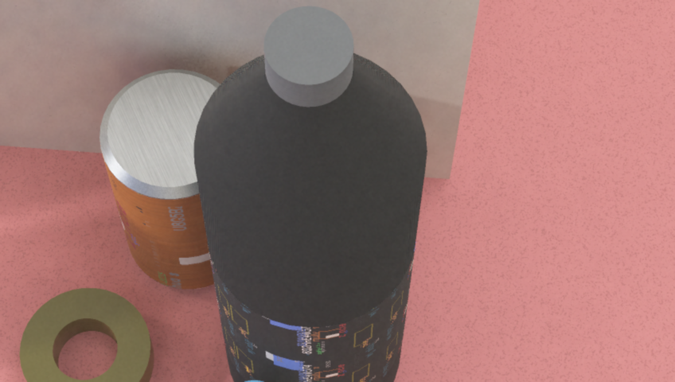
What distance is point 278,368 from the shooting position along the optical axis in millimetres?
724

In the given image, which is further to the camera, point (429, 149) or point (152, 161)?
point (429, 149)

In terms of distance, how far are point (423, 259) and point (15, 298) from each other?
21.0 centimetres

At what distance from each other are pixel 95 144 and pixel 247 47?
0.474 feet

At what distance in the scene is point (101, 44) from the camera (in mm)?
762

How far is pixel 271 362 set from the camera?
721mm

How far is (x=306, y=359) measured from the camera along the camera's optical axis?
705mm

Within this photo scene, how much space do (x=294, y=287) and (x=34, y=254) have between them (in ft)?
0.85

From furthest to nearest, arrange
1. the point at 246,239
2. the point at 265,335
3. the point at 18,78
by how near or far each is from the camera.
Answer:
the point at 18,78 > the point at 265,335 > the point at 246,239

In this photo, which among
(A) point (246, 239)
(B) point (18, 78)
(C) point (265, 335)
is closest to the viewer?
(A) point (246, 239)

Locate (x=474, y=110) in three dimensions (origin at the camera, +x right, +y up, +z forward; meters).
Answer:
(0.074, 0.044, 0.884)

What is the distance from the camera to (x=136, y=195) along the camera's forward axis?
2.417ft

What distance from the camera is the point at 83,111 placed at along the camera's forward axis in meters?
0.83

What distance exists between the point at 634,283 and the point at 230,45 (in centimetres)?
25.0

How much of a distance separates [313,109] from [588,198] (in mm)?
341

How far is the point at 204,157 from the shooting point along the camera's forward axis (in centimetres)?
60.5

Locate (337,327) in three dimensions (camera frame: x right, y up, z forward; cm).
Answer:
(0.0, -5.6, 67.2)

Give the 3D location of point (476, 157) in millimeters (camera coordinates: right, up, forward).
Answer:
(74, 18, 872)

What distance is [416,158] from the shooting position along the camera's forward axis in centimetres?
60.6

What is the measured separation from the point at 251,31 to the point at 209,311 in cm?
16.6

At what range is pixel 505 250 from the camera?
33.47 inches

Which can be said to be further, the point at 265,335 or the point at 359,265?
the point at 265,335
